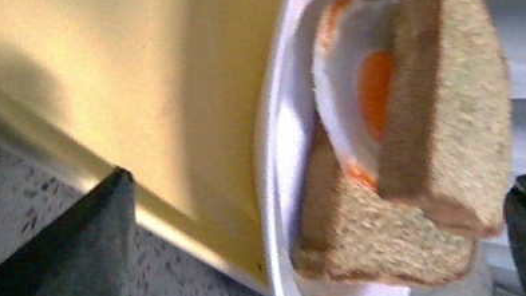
distance from fingertips to the slice at (446,143) = 11.7 cm
